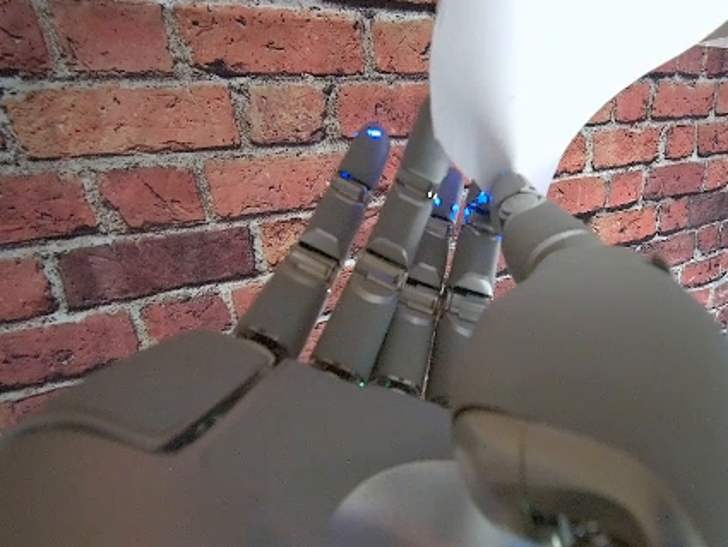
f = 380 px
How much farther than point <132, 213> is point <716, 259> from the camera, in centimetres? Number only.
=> 29.1
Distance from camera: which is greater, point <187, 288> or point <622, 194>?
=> point <622, 194>
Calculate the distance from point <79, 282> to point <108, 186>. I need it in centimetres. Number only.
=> 10.1
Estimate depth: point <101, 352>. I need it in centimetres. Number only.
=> 49.9
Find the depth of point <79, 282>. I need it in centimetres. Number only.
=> 47.8
